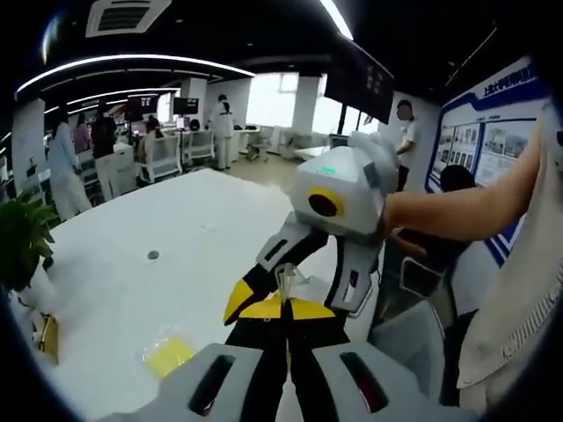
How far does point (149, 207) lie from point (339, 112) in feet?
15.81

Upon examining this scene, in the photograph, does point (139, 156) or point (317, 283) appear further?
point (139, 156)

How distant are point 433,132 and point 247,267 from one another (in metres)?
4.78

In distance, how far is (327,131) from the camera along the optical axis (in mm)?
4518

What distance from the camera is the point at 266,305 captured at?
0.10 meters

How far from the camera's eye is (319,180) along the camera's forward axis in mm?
124

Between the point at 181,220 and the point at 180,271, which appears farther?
the point at 181,220

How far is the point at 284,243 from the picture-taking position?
177mm

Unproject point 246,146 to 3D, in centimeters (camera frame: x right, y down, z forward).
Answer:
(-102.7, -172.9, 469.8)

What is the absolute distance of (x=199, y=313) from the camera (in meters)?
0.34

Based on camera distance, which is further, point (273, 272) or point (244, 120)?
point (244, 120)

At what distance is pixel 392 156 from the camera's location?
124 mm

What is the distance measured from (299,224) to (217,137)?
3710 millimetres

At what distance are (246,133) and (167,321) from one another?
16.069 ft

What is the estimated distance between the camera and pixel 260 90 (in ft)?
15.83

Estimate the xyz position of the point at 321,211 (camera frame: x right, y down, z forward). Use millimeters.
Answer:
(27, 0, 138)

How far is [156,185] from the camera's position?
2.894 ft
